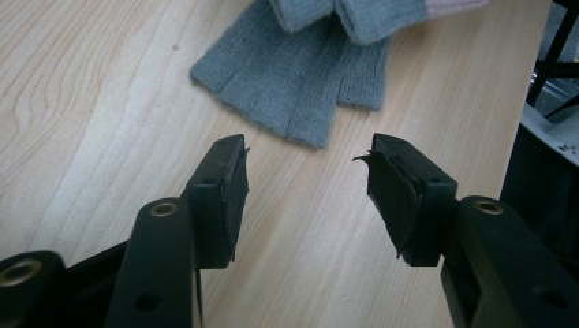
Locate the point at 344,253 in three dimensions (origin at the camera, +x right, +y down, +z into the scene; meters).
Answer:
(0.032, 0.052, 0.172)

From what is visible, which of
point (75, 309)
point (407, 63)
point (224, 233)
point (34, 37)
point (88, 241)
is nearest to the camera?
point (75, 309)

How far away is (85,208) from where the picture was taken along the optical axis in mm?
154

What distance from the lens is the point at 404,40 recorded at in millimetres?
217

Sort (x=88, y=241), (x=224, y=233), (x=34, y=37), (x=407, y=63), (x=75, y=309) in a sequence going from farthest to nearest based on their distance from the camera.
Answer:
1. (x=407, y=63)
2. (x=34, y=37)
3. (x=88, y=241)
4. (x=224, y=233)
5. (x=75, y=309)

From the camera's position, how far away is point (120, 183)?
0.16m

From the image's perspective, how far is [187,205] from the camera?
76mm

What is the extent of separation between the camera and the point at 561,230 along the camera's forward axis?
207 millimetres

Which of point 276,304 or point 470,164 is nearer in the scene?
point 276,304

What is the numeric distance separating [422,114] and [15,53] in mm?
252

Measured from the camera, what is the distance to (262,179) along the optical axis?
174 millimetres

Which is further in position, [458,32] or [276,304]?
[458,32]

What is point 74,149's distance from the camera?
6.30 inches

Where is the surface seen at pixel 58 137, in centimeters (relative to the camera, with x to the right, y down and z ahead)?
(-12.6, -1.5, 16.0)

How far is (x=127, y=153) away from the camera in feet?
0.54

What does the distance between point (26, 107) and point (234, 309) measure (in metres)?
0.16

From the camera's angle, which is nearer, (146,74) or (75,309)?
(75,309)

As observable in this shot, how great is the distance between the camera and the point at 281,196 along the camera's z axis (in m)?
0.17

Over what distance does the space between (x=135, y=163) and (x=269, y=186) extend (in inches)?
2.97

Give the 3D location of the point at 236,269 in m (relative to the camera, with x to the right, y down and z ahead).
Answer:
(-0.028, 0.057, 0.160)

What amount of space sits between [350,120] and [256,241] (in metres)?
0.10

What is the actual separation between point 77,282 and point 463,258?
8.9 cm

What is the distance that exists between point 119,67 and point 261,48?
0.284ft
